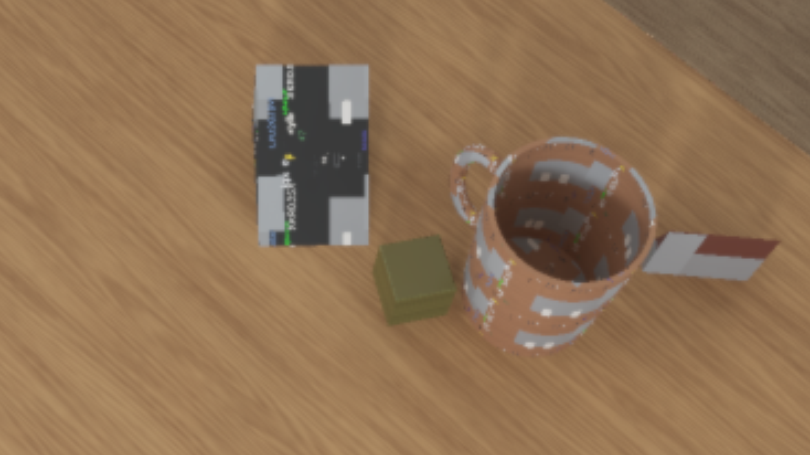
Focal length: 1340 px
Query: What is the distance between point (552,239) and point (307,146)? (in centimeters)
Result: 16.4cm
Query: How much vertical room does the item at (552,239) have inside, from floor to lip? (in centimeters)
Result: 10.5cm
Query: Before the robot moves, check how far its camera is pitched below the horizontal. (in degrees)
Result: 61°
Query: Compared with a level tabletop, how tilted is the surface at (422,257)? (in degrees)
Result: 0°
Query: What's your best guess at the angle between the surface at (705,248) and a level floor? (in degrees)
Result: 90°
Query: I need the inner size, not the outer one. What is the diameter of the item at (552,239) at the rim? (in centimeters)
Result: 8.7cm
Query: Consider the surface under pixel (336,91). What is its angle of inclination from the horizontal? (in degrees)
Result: 34°
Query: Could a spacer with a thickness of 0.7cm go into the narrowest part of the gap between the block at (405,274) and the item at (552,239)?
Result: yes
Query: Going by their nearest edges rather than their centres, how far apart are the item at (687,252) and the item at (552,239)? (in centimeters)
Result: 3.3cm
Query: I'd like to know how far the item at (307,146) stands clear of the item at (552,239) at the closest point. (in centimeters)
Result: 5.2cm
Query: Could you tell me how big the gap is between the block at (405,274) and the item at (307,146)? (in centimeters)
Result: 1.9cm
